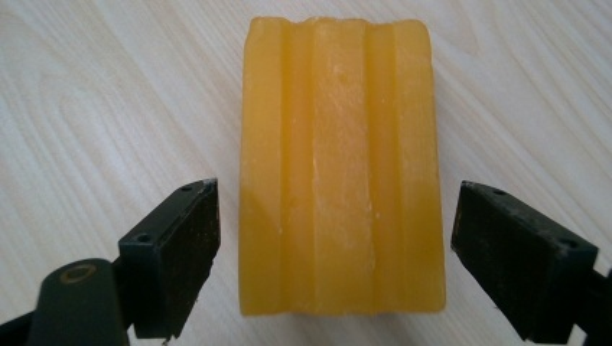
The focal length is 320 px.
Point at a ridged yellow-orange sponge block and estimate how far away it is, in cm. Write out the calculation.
Position in the image: (339, 166)
Endpoints: (338, 19), (342, 313)
Size in pixels = √((342 − 338)² + (313 − 19)²) = 294 px
Actual size ≈ 10.7 cm
Distance = focal length × actual size / size in pixels = 320 × 10.7 / 294 = 11.6 cm
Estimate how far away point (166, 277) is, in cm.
6.5
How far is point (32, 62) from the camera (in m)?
0.14
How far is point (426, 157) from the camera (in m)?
0.11
